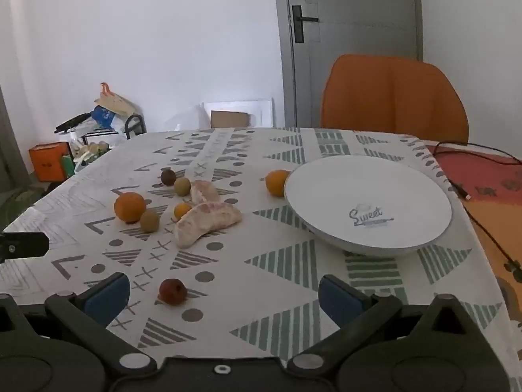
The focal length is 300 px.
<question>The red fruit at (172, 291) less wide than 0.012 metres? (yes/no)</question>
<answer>No</answer>
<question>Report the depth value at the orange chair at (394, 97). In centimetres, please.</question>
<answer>76.1</answer>
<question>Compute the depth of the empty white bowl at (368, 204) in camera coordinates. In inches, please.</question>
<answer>13.9</answer>
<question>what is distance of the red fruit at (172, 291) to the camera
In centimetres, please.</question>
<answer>25.8</answer>
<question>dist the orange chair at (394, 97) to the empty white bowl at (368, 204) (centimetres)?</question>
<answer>62.5</answer>
